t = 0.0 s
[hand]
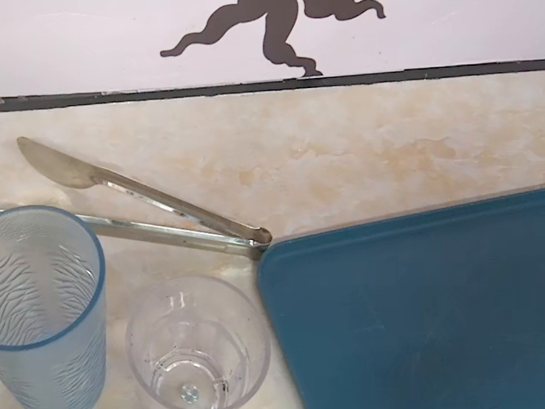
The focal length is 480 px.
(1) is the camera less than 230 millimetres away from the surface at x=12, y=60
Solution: no
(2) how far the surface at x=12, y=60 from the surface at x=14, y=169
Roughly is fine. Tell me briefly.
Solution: ~128 millimetres
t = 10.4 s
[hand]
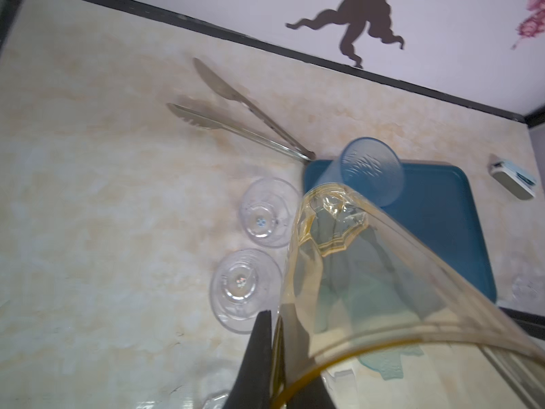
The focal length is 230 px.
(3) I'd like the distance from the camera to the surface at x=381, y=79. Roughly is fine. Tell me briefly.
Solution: Close to 510 millimetres.
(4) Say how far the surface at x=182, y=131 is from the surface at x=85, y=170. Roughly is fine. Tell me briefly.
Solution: That's roughly 137 millimetres.
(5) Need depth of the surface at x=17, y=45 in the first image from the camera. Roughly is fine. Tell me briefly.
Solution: Roughly 467 millimetres.
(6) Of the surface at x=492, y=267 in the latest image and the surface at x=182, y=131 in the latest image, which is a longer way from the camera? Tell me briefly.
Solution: The surface at x=492, y=267 in the latest image sits farther back.
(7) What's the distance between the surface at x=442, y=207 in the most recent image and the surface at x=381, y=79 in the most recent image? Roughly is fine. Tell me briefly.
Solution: I get 294 millimetres.
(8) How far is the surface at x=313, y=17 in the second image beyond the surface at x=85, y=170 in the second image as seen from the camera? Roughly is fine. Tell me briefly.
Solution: Approximately 99 millimetres.
